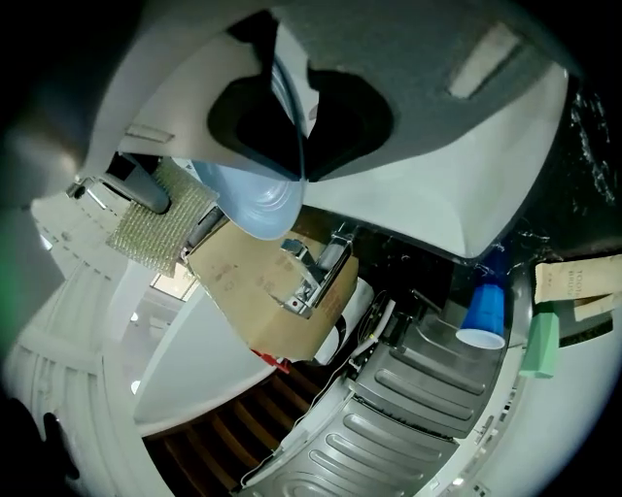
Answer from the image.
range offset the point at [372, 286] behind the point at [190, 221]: 99.4 cm
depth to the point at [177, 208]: 13.3 cm
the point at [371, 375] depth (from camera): 36.0 cm
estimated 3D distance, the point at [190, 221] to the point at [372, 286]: 123.9 cm
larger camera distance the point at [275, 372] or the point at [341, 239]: the point at [275, 372]
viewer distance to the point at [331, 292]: 46.2 cm
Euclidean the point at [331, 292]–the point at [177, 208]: 44.0 cm
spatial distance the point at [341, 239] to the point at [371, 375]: 44.2 cm
